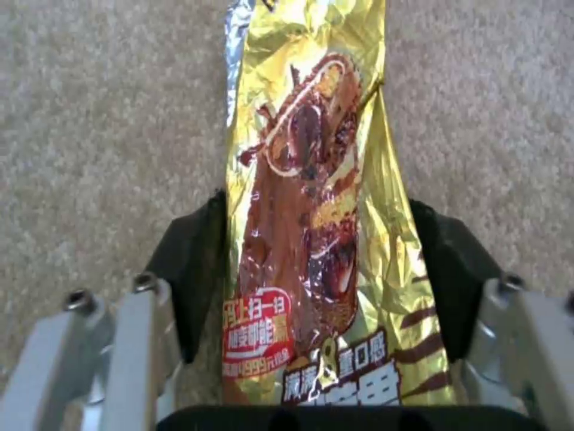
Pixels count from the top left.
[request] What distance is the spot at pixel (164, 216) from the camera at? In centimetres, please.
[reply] Around 12.6 centimetres.
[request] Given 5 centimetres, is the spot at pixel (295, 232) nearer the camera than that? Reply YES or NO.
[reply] NO.
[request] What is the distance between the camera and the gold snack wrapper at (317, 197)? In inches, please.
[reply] Around 4.4 inches.
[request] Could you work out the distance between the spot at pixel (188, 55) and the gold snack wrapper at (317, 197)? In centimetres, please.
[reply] Around 9.3 centimetres.
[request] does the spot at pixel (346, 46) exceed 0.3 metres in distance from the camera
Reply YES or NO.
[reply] NO.
